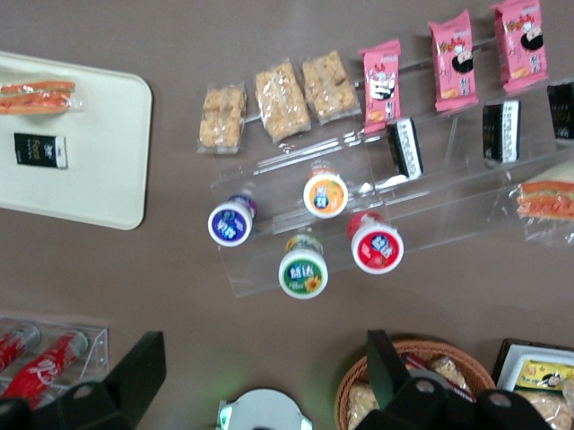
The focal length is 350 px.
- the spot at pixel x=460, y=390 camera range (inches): 24.2
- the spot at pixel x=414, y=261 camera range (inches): 24.2
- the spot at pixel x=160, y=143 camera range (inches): 23.3
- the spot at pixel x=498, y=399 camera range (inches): 3.5
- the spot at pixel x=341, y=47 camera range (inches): 21.2
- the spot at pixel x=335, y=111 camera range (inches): 20.1
